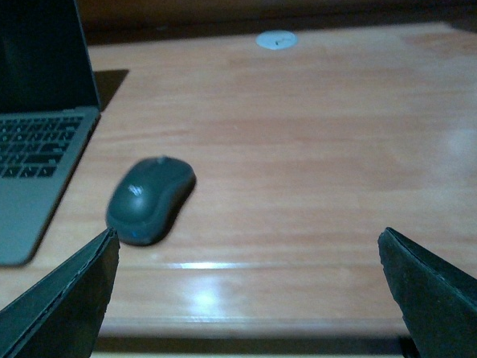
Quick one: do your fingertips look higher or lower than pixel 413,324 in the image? higher
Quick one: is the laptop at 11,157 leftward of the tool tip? yes
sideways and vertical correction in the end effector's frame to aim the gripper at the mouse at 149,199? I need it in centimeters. left: 6.7 centimeters; down: 8.5 centimeters
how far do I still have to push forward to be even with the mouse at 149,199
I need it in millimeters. 140 millimeters
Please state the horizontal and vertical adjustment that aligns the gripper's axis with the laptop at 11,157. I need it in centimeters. left: 23.8 centimeters; down: 9.4 centimeters
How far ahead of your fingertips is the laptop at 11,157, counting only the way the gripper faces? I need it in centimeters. 23.2 centimeters
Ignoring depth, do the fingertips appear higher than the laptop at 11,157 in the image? no
